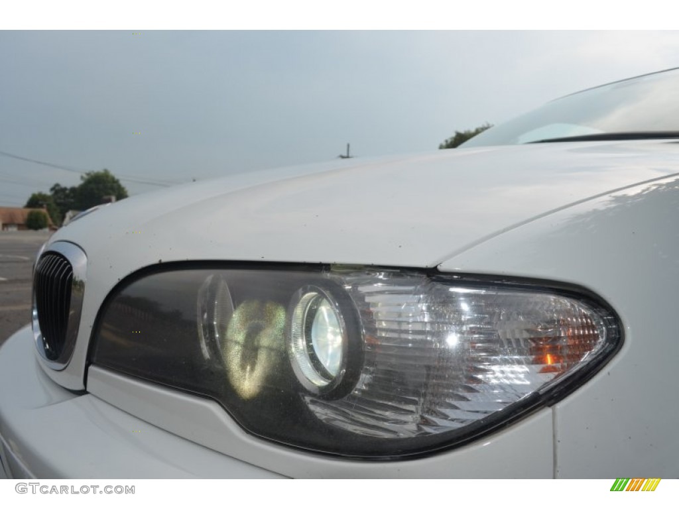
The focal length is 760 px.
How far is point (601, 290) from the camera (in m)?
0.745
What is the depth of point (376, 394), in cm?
75.5
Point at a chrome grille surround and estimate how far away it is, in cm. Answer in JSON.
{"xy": [58, 301], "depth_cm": 104.0}
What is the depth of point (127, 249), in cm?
92.5
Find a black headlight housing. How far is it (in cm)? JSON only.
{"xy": [355, 348], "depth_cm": 75.8}
